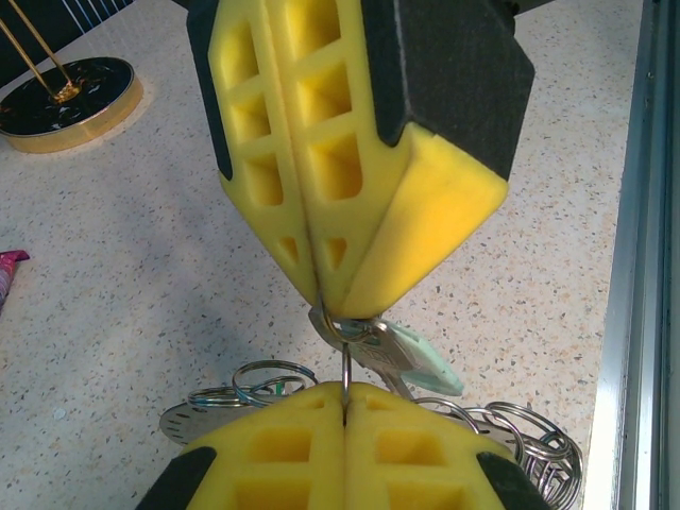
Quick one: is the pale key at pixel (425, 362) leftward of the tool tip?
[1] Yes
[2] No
[2] No

